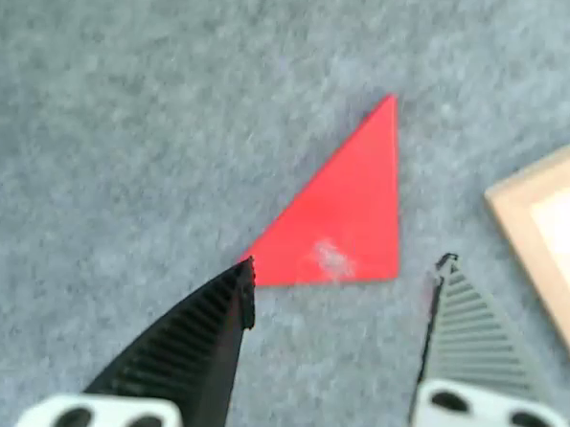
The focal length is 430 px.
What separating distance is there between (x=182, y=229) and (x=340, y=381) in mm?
95

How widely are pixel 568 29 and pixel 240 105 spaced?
0.104 meters

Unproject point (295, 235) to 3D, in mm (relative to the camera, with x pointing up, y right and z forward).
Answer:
(-8, 4, 159)

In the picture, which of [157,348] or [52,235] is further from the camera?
[52,235]

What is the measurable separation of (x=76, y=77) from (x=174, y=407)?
115 millimetres

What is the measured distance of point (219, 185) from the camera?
15.6 cm

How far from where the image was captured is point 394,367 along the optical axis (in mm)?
184

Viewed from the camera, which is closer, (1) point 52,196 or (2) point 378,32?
(2) point 378,32

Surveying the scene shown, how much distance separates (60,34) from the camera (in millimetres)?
138

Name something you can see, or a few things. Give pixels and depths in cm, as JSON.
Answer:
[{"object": "red triangle", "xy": [346, 223], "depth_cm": 15.6}]

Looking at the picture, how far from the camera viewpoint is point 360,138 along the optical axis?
0.144 metres

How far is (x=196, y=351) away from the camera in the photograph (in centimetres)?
9.2

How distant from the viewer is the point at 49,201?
0.161m

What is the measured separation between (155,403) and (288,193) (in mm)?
93

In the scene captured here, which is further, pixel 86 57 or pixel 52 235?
pixel 52 235

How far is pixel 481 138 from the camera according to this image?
5.75 inches

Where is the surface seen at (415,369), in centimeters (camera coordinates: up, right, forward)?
(-6.5, 5.4, 18.4)

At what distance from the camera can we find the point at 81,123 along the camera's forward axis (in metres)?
0.149
